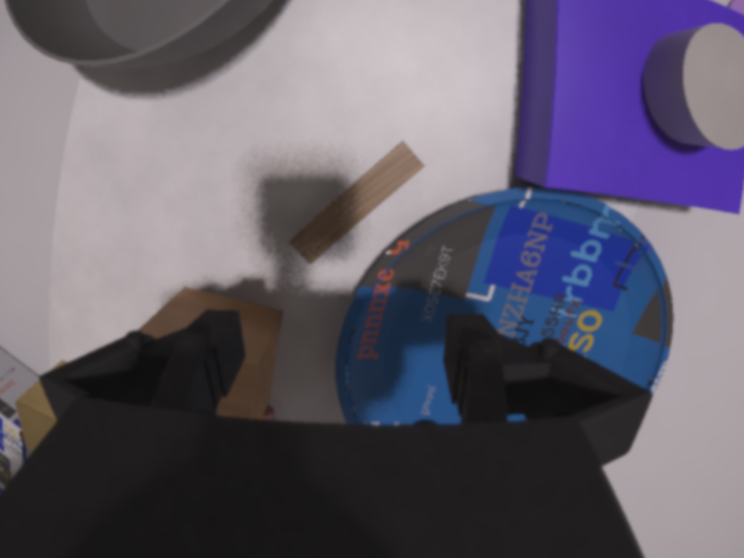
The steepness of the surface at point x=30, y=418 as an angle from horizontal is 1°.
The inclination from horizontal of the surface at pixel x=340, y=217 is 0°.
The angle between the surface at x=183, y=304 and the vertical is 0°.
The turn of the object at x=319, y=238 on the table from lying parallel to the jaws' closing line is 41°.
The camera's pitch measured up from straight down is 20°.
